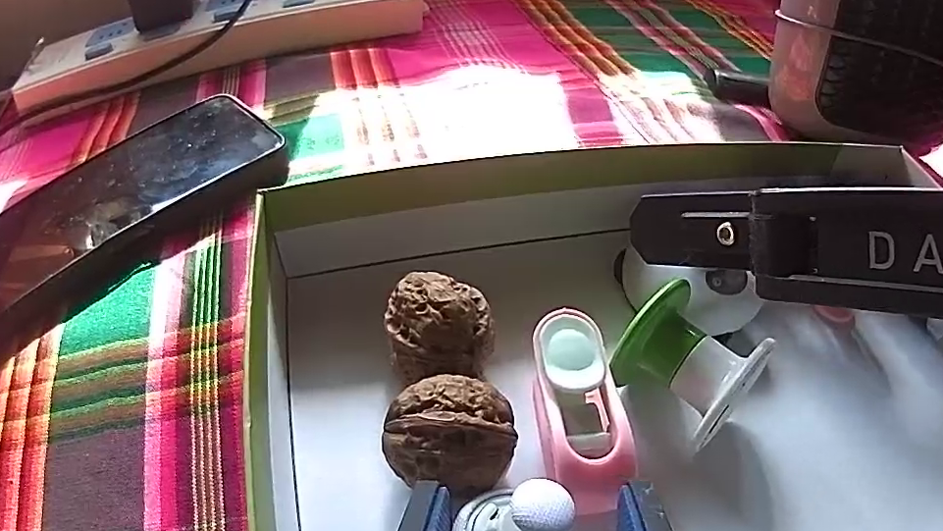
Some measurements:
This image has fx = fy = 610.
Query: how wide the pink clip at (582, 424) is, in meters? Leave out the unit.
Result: 0.019
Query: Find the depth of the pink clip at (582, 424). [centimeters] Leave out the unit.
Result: 13.2
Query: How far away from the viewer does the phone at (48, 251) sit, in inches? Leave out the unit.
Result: 6.6
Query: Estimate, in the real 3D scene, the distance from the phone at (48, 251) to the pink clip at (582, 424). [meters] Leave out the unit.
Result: 0.197
